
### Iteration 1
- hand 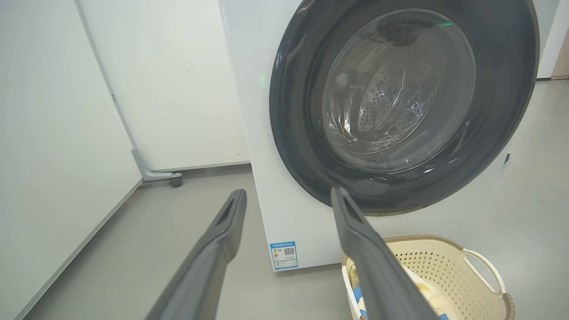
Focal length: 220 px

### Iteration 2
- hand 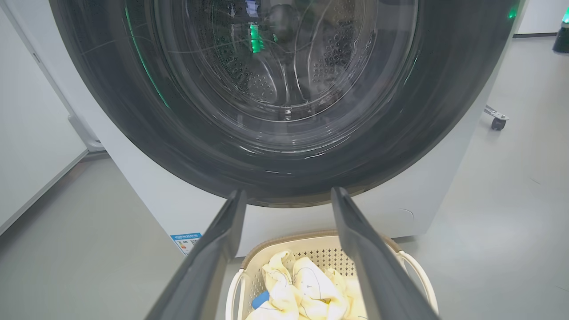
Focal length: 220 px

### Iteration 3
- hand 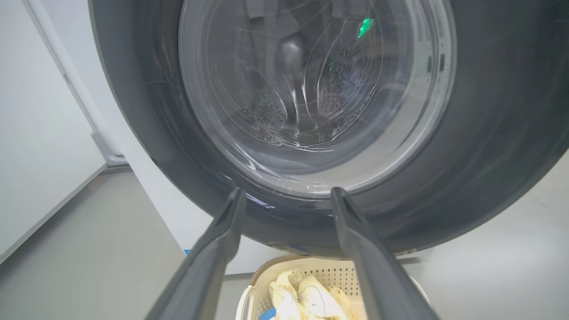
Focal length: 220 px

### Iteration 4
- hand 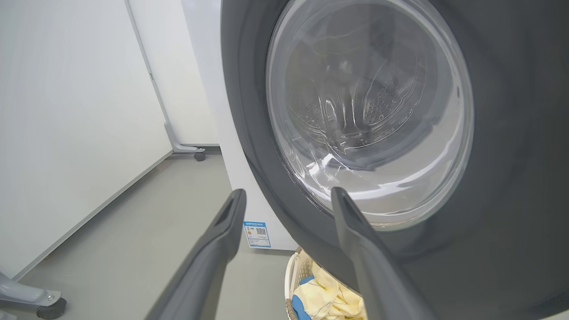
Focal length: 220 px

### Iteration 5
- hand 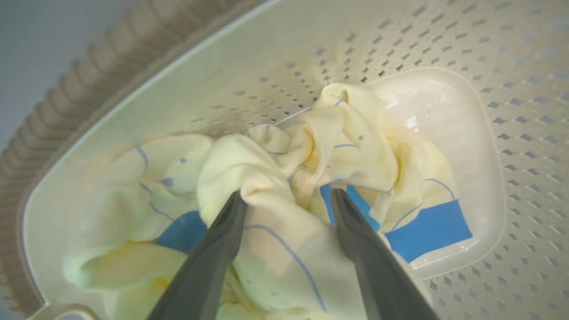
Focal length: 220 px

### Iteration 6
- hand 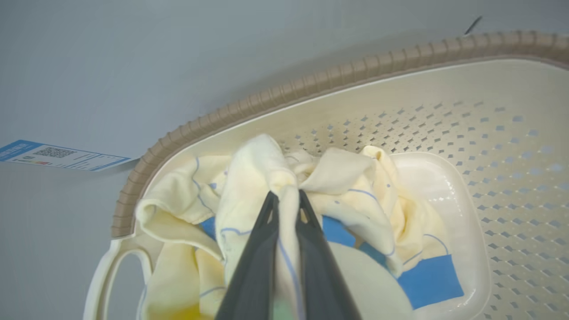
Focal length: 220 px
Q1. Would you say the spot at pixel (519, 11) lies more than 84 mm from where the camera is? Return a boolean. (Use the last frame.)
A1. True

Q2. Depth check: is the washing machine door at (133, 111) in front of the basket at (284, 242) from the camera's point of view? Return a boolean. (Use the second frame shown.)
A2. True

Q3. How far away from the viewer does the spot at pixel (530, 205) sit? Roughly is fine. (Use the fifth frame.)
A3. ~129 mm

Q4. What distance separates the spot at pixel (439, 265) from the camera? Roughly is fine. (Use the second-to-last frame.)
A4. ~166 mm

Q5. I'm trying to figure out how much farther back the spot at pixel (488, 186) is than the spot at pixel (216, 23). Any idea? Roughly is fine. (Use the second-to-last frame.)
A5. ~79 mm

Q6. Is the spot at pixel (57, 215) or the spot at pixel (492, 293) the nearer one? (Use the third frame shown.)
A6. The spot at pixel (492, 293)

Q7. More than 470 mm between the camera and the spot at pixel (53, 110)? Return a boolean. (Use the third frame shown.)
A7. True

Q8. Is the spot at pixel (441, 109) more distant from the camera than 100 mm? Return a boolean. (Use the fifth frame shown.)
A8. True

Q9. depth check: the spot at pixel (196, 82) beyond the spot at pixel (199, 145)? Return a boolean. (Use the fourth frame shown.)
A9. False

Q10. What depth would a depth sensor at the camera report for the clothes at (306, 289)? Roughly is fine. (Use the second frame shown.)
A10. ~361 mm

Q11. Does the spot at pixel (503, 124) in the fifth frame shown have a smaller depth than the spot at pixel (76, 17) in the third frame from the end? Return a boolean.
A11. True

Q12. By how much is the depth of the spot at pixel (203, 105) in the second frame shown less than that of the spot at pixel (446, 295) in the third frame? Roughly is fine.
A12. 154 mm

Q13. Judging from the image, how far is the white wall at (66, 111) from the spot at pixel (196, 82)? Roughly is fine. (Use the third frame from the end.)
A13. ~537 mm

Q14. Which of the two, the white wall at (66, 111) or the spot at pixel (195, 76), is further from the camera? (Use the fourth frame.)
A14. The spot at pixel (195, 76)

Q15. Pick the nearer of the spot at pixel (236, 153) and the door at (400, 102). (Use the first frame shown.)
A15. The door at (400, 102)

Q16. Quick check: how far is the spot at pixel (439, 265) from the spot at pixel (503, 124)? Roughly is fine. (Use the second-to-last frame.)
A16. ~110 mm

